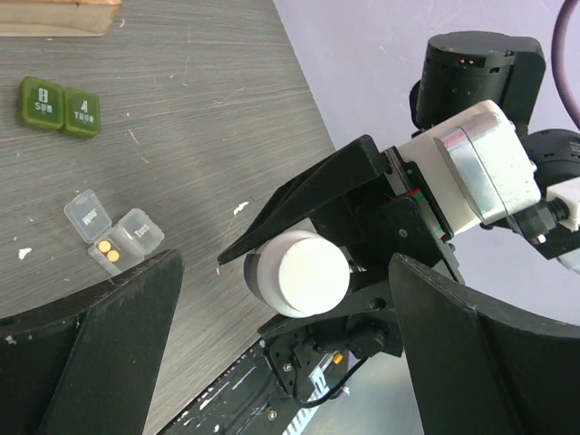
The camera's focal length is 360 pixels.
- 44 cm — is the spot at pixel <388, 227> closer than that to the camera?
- yes
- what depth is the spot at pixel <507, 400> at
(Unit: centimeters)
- 7.1 cm
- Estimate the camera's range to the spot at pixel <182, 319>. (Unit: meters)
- 0.359 m
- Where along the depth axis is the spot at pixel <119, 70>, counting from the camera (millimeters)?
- 375 mm
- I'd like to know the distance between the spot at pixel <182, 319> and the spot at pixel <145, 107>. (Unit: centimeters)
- 23.2 cm
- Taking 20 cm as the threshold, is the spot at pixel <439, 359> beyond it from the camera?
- no
